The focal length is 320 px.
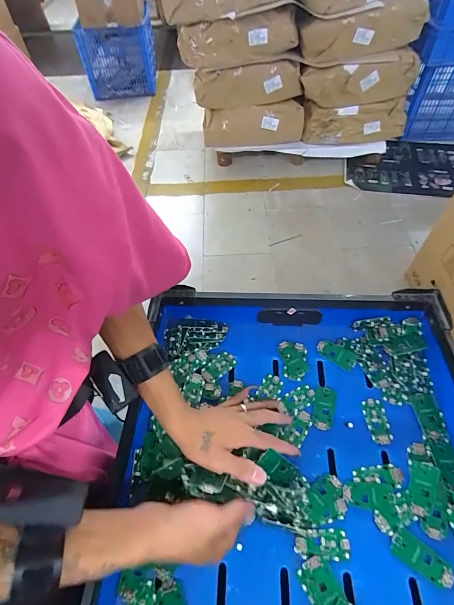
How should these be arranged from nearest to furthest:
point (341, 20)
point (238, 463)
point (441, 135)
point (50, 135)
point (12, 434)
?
point (50, 135) → point (12, 434) → point (238, 463) → point (341, 20) → point (441, 135)

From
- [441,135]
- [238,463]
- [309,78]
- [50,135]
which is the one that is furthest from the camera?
[441,135]

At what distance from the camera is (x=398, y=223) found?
1.469 metres

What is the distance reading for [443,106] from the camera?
71.57 inches

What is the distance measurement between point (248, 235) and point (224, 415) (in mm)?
1113

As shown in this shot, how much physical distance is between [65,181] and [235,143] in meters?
1.686

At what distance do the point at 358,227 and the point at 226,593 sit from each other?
1.423 metres

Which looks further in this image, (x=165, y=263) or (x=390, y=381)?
(x=390, y=381)

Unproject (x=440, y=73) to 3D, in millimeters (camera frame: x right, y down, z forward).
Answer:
(1080, -1157, 1635)

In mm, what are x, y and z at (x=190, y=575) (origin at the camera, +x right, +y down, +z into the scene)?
(-42, 322, 382)

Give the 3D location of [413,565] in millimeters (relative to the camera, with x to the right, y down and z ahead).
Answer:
(218, 308, 382)

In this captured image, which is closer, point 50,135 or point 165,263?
point 50,135

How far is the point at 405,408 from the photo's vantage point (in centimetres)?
48.4

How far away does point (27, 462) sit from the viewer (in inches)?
13.35

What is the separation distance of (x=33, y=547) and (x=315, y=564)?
0.308 m

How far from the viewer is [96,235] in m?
0.218

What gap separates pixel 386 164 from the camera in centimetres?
182.3

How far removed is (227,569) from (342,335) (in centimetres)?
37.0

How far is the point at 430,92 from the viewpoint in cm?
173.9

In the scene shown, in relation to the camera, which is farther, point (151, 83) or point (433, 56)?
point (151, 83)

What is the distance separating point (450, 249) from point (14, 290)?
3.758ft

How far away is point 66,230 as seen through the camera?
0.668 feet
